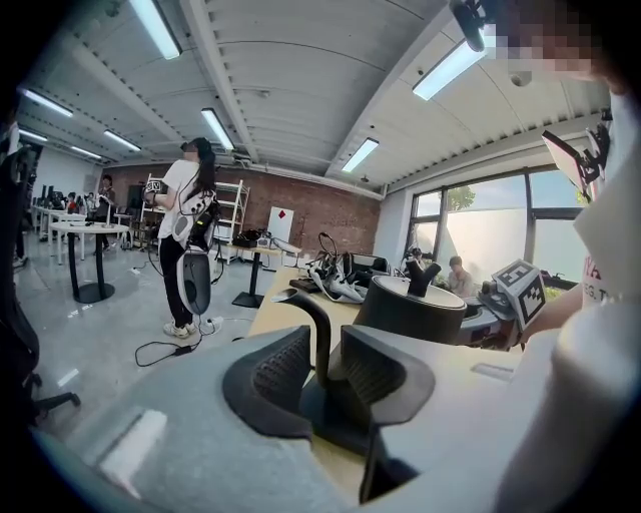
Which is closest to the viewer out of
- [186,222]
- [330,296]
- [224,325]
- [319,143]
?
[330,296]

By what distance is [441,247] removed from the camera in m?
2.626

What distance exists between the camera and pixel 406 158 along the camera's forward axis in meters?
2.528

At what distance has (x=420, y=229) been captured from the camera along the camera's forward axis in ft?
10.814

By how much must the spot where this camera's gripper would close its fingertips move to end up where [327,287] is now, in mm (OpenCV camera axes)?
(10, 78, 485)

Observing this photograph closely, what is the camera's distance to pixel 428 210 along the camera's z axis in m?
3.057

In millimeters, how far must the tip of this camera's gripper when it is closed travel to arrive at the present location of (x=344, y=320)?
331

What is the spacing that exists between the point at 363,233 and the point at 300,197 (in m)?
2.092

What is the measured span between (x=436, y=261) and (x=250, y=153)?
476.7 cm

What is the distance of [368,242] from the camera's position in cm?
453.0

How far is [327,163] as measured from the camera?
11.316ft

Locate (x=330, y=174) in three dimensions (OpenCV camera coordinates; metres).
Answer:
(0.207, -2.195, 3.889)

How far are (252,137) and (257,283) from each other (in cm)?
306.5

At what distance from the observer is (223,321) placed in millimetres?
1287

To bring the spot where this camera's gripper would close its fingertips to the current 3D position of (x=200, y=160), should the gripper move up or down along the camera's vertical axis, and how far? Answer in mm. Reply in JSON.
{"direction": "up", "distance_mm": 682}

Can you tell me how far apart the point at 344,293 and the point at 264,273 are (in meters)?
3.005

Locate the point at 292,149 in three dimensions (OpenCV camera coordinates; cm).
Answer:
(-67.6, -239.8, 303.3)

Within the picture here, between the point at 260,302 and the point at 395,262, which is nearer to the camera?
the point at 260,302

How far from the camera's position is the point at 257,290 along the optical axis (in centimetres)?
226.4

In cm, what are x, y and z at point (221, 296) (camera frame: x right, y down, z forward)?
(-134.3, 55.9, 176.8)

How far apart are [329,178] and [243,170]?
2330mm

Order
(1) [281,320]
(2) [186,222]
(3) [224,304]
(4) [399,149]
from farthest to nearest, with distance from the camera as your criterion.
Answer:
(4) [399,149]
(3) [224,304]
(2) [186,222]
(1) [281,320]

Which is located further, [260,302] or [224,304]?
[260,302]

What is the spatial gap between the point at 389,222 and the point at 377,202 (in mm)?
843

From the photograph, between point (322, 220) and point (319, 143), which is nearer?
point (319, 143)

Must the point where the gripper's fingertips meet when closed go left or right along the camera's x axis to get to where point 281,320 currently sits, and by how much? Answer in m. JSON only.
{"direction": "left", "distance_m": 0.108}

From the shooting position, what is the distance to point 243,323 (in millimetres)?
1350
